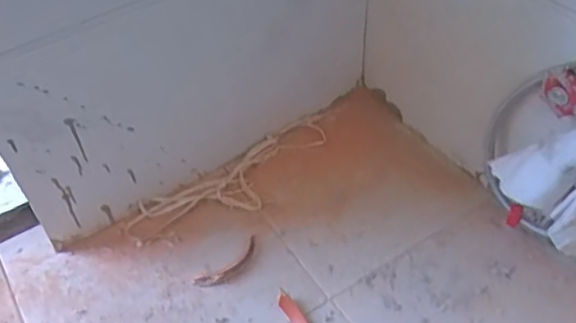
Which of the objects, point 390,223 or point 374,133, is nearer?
point 390,223

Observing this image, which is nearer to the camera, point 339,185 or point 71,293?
point 71,293

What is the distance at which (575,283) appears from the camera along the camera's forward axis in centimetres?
68.7

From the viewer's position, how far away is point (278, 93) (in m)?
0.834

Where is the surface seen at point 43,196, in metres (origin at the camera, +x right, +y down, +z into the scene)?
(-0.285, 0.041, 0.692)

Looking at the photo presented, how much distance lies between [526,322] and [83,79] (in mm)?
547

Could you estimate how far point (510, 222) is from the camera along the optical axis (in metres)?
0.710

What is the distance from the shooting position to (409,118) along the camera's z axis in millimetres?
879

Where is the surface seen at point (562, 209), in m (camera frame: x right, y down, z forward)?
(0.276, 0.048, 0.598)

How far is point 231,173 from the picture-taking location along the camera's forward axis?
0.819 meters

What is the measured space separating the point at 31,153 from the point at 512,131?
0.534 metres

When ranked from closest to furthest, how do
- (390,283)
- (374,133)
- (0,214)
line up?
(390,283) < (0,214) < (374,133)

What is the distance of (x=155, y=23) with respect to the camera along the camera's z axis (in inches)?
25.11

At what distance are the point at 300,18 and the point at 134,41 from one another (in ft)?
0.788

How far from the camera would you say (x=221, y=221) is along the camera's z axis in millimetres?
776

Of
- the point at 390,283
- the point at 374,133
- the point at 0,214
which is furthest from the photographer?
the point at 374,133

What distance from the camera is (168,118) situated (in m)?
0.737

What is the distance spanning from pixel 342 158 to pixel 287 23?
20.8 cm

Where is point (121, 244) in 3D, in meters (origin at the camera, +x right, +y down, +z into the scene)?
(-0.211, 0.105, 0.751)

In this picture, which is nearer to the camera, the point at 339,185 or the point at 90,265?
the point at 90,265

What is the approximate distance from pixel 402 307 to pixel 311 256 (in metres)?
0.127

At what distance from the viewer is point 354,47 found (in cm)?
86.1

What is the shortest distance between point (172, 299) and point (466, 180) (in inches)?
16.30
